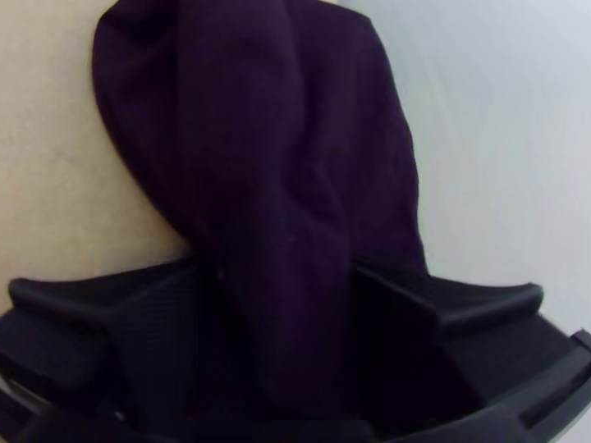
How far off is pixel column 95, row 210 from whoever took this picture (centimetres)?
6.9
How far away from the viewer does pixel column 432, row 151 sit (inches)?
14.4
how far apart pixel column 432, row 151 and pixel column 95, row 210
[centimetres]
40.4
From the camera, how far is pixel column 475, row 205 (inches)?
13.5
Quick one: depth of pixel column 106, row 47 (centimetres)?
6.5
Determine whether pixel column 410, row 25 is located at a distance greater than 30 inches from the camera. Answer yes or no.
No
